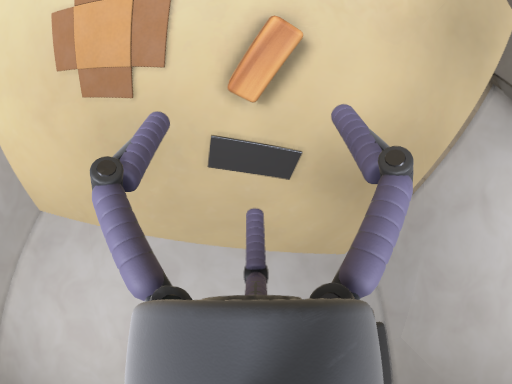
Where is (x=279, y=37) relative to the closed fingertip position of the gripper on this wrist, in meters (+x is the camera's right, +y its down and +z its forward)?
(0.032, -0.174, 0.095)

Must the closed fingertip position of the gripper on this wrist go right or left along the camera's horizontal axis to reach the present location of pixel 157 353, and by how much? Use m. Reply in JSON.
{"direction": "left", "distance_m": 0.017}

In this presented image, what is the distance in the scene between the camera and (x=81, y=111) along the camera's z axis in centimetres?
31.1

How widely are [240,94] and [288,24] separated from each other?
0.12m

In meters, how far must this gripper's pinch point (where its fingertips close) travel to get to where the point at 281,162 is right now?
0.31

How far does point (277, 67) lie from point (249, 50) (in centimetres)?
4.5

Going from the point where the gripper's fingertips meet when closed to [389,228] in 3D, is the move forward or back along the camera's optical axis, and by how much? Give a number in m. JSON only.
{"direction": "back", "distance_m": 0.072}

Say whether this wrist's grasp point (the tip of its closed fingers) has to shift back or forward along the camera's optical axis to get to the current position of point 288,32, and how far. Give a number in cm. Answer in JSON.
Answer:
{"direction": "forward", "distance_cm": 8.9}

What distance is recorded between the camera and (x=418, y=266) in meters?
1.54

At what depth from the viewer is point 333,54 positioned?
0.882 ft

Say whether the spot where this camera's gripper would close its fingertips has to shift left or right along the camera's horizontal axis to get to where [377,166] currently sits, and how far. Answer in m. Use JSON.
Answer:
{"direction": "right", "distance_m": 0.047}

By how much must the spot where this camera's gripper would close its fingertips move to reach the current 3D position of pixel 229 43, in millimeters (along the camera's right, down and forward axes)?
(-36, -194, 131)

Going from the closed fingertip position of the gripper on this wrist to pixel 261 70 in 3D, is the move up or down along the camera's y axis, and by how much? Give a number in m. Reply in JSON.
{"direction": "up", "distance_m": 0.142}

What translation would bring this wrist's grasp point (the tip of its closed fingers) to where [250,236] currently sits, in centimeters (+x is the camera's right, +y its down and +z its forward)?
(-0.1, 5.4, 2.2)

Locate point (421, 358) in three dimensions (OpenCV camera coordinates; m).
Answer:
(1.513, 1.523, 1.108)

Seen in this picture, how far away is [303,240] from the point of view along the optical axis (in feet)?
2.27

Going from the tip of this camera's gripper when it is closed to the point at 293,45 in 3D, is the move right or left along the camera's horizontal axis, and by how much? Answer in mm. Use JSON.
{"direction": "right", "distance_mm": 51}

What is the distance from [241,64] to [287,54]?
6.3 cm

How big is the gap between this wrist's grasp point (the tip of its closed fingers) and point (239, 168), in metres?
0.32

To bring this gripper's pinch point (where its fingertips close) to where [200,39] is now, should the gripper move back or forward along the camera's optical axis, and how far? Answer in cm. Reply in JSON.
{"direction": "forward", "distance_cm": 12.3}
